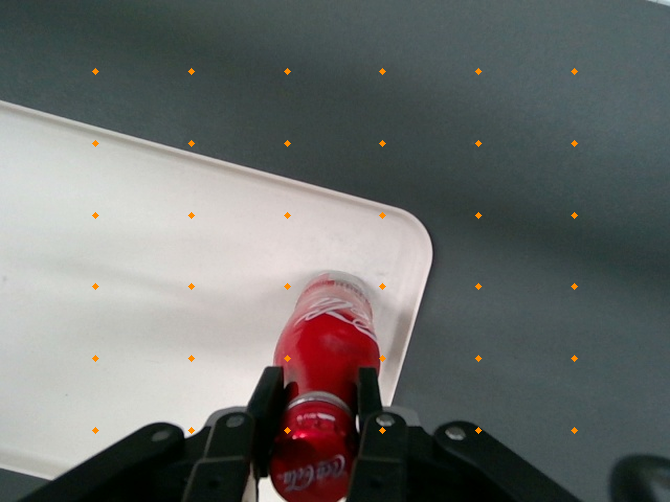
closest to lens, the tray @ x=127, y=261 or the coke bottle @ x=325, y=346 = the coke bottle
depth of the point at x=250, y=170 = 30.4 cm
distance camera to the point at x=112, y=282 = 30.8 cm
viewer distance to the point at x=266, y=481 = 28.9 cm
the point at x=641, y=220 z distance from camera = 31.3 cm
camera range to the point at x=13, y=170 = 30.3 cm
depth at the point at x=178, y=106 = 30.2 cm
